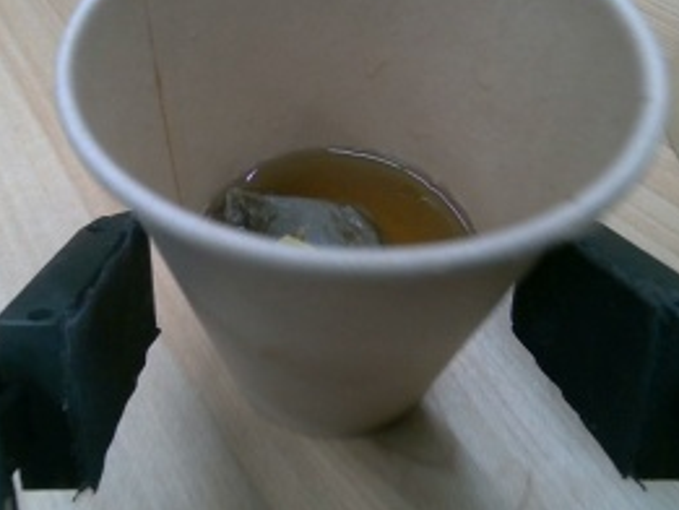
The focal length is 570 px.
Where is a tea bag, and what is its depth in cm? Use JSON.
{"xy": [297, 214], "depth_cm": 10.6}
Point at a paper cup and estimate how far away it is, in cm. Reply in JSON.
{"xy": [349, 152], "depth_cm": 11.5}
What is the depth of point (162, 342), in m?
0.135
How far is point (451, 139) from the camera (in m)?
0.098
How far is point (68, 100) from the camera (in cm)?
6.2
